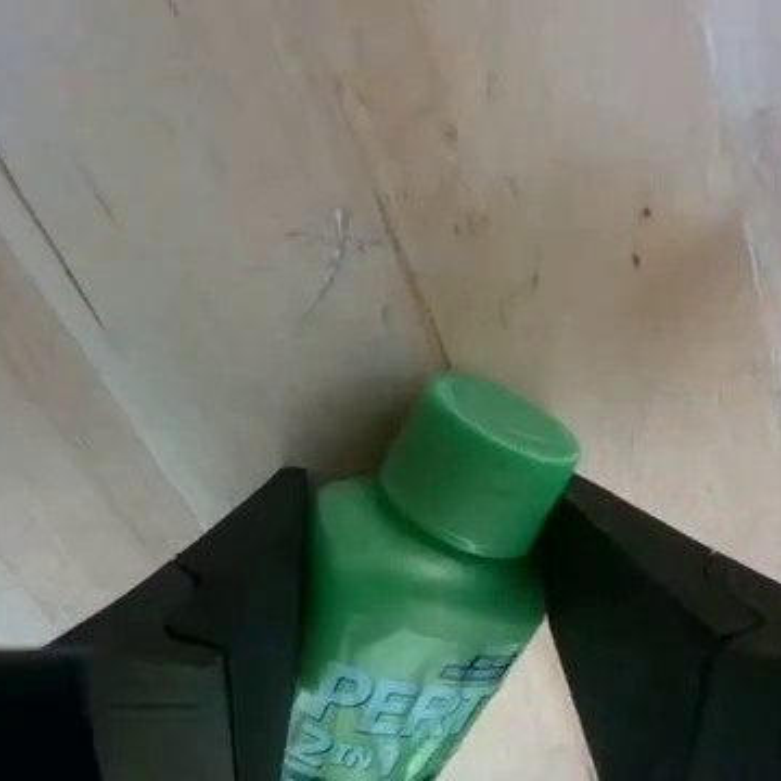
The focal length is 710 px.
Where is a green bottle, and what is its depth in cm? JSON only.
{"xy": [426, 597], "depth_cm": 8.5}
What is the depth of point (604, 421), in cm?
10.2
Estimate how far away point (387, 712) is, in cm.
9.0
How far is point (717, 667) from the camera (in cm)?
6.3
